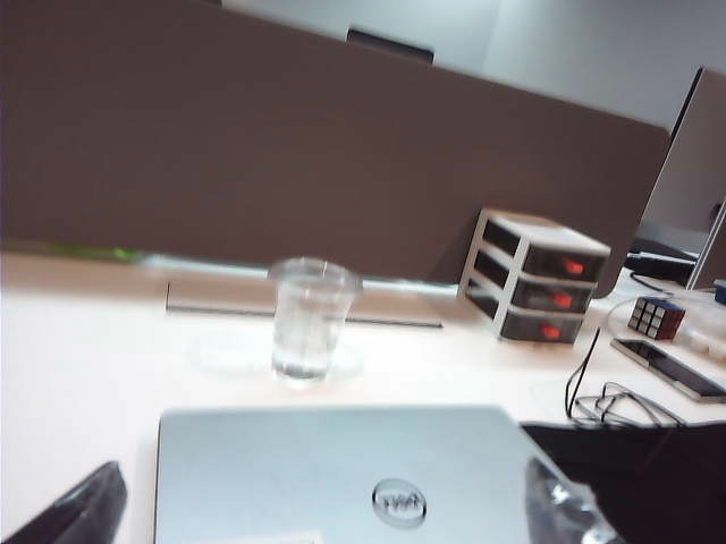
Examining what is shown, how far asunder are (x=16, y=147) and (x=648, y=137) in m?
0.908

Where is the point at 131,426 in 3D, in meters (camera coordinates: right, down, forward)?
(-0.192, 0.122, 0.412)

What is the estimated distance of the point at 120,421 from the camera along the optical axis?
41.7 centimetres

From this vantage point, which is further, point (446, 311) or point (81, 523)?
point (446, 311)

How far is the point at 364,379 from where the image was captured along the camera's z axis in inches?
22.13

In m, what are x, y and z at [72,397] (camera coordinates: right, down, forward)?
(-0.249, 0.103, 0.429)

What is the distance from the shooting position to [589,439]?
21.02 inches

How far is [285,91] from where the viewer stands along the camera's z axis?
0.666 meters

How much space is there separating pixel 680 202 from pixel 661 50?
1.780 meters

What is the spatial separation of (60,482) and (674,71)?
3.012 meters

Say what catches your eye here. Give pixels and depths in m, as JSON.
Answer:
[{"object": "laptop", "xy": [340, 476], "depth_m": 0.380}, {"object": "cup", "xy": [310, 323], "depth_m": 0.491}]

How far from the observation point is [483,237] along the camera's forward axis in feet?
2.641

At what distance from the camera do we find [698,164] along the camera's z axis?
1.213 m

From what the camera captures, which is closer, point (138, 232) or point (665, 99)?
point (138, 232)

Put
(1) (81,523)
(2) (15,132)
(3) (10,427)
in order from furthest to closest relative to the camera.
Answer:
(2) (15,132) > (3) (10,427) > (1) (81,523)

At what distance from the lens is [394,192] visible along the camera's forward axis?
0.763 metres

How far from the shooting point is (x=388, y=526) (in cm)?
34.6

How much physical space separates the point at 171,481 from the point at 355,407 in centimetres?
17.3
